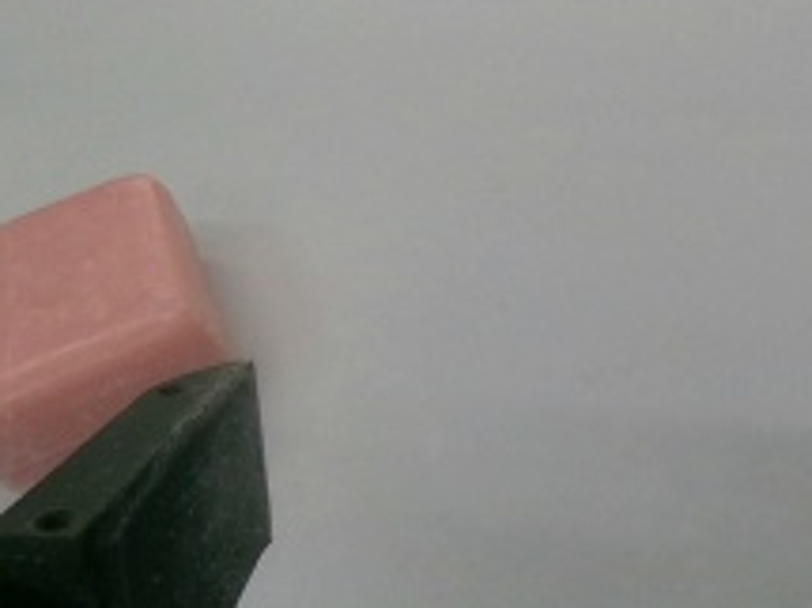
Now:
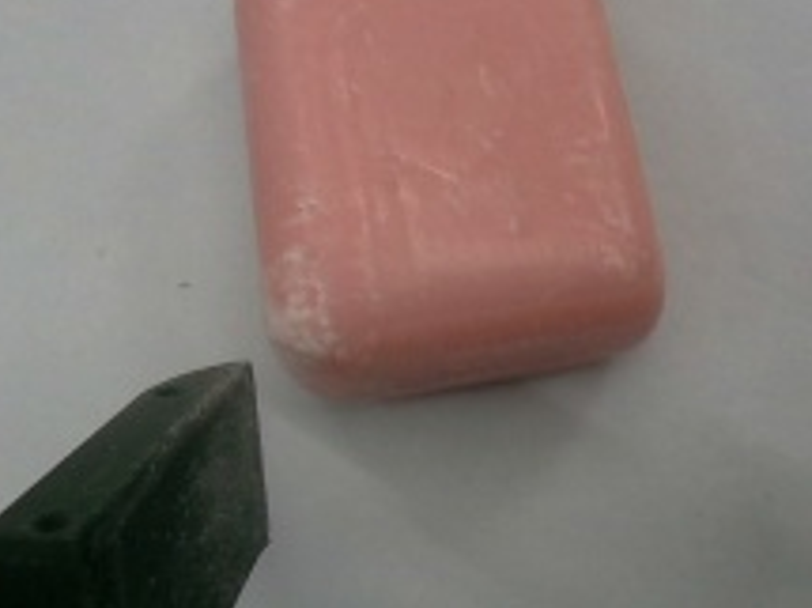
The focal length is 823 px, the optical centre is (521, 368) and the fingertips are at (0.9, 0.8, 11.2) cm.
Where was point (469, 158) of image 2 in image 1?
[77, 298]
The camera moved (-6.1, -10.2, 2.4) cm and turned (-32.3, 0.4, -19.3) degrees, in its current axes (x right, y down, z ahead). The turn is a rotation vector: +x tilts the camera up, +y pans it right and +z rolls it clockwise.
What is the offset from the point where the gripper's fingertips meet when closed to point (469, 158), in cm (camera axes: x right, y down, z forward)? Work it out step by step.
Same point in image 1: (77, 298)
Lens distortion: small
With the camera's turn undone = (77, 298) rotated by (32.3, -0.4, 19.3) degrees = (84, -467)
Disparity in y = -467 - 158 = -625 px
Pixels from centre = -467 - 368 = -835 px
Depth = (focal length · move down - pixels from centre · move ahead) / disparity = (823 · (-10.2) - (-835) · 2.4) / (-625) = (-8394.6 - (-2004)) / (-625) = -6390.6 / (-625) = 10.2 cm
Right of the camera = (x - centre x) · depth / focal length = (469 - 521) · 10.2 / 823 = -0.6 cm
Down from the camera = (y - centre y) · depth / focal length = (158 - 368) · 10.2 / 823 = -2.6 cm
Offset = (right, down, depth) - fingertips = (-0.6, -2.6, 10.2) - (0.9, 0.8, 11.2) = (-1.5, -3.4, -1.0) cm
Between the fingers? no
